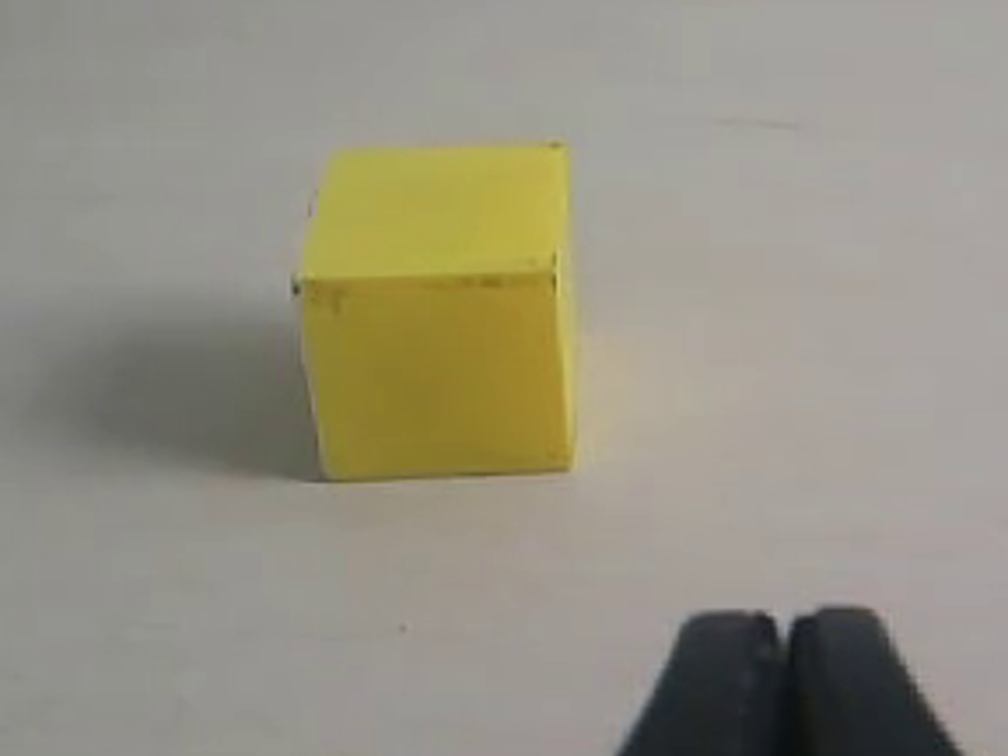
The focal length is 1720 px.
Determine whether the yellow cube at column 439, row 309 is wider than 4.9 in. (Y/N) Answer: N
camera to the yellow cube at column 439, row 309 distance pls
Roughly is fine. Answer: It's roughly 37 cm from the lens.
